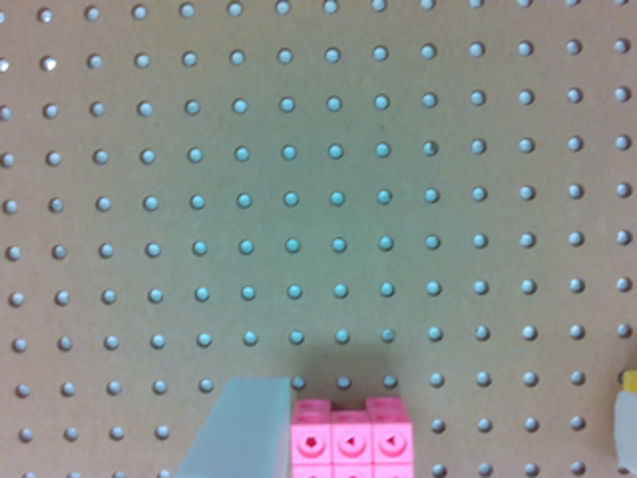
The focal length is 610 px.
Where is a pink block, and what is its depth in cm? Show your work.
Pixel: (351, 423)
Edge pixels: (333, 437), (371, 437)
Span in pixels = 371 − 333 = 38 px
Real span ≈ 1.8 cm
Depth = focal length × real span / span in pixels = 610 × 1.8 / 38 = 28.9 cm
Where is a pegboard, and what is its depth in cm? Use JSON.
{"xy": [355, 198], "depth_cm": 32.8}
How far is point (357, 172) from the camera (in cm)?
32.7
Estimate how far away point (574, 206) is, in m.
0.33
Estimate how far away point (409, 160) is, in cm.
32.6
